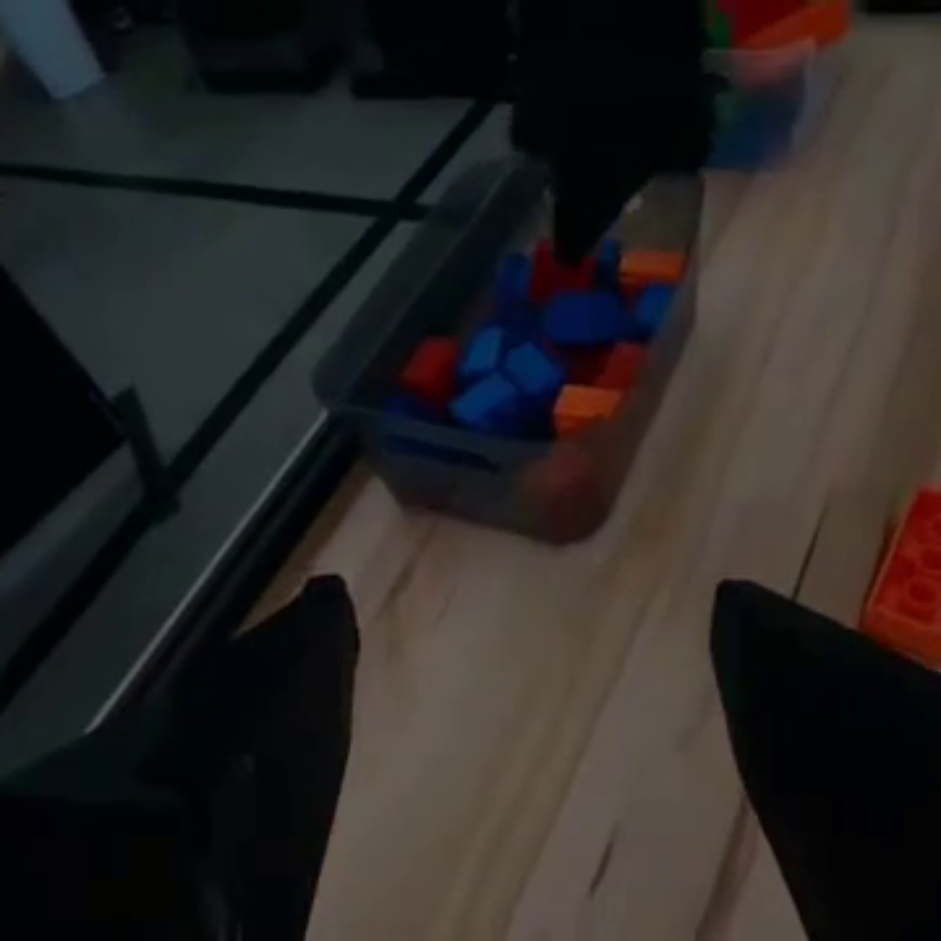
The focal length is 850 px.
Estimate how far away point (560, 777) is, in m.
0.329
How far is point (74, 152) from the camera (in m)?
2.831
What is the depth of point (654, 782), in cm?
31.9
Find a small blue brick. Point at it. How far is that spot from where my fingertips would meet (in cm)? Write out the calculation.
Where the fingertips would meet: at (549, 626), depth ≈ 11.0 cm
Small blue brick: at (584, 312), depth ≈ 43.2 cm
Ahead = object depth − fingertip depth = 43.2 − 11.0 = 32.2 cm
Right of the fingertips ≈ 4.7 cm
Down from the fingertips ≈ -10.4 cm
Straight-line distance = √(ahead² + right² + down²) = √(32.2² + 4.7² + (-10.4)²) = 34.2 cm
